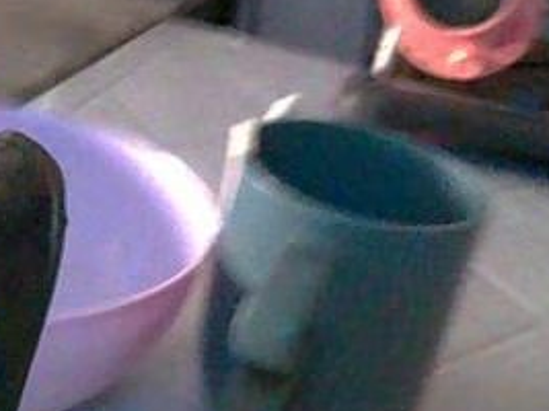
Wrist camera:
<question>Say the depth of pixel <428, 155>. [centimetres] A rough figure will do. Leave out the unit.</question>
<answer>27</answer>
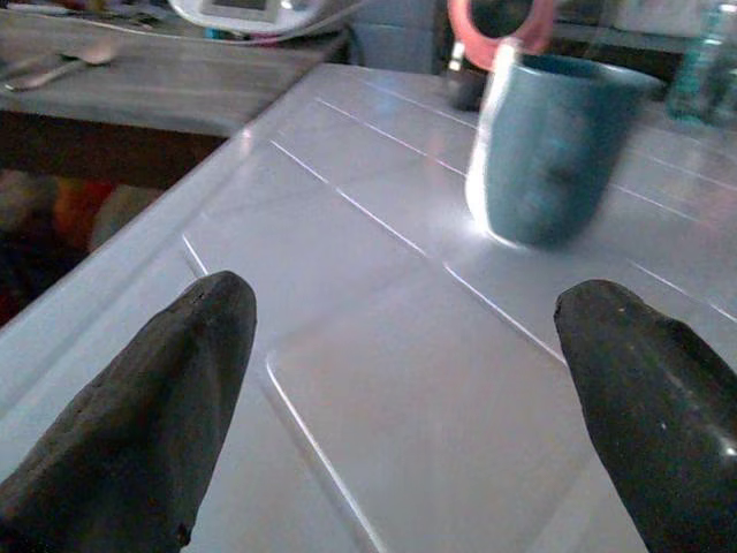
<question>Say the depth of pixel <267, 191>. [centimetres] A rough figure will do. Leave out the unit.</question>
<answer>29</answer>
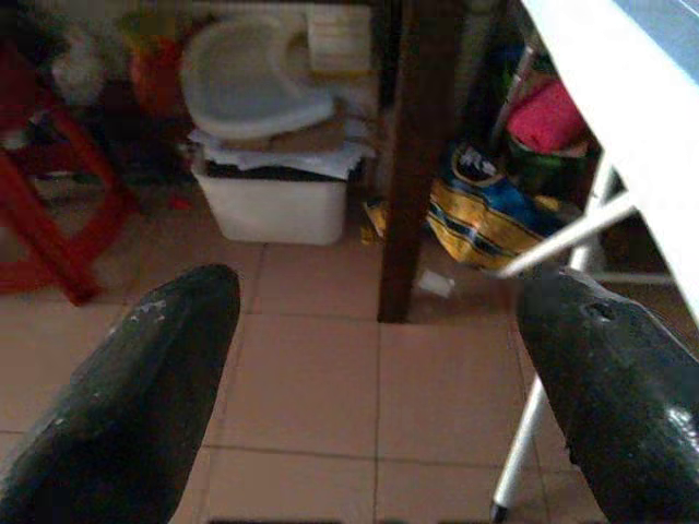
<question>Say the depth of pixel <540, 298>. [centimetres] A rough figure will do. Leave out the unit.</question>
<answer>9</answer>
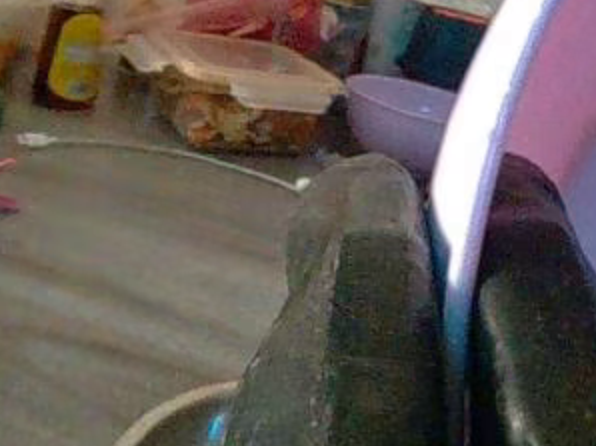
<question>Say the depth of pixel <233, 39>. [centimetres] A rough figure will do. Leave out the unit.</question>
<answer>69</answer>
